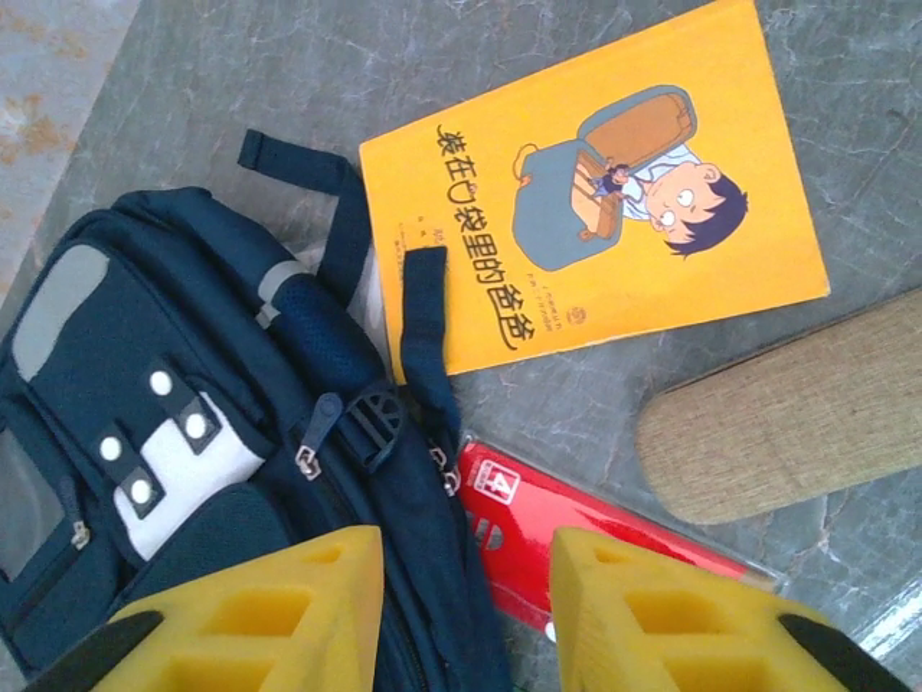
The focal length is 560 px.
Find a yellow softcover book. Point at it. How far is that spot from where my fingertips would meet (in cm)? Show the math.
Where the fingertips would meet: at (469, 553), depth ~ 9.3 cm
Yellow softcover book: at (612, 195), depth ~ 26.9 cm
Forward = object depth - fingertip depth = 26.9 - 9.3 = 17.6 cm
Right of the fingertips ~ 7.0 cm
Down from the fingertips ~ -10.5 cm
Distance = sqrt(forward**2 + right**2 + down**2) = sqrt(17.6**2 + 7.0**2 + (-10.5)**2) = 21.7 cm
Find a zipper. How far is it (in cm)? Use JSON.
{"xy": [81, 534], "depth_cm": 32.5}
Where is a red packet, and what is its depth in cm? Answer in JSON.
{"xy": [516, 505], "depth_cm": 29.8}
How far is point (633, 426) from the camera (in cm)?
28.1
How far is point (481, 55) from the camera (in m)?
0.313
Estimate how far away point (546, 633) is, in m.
0.293
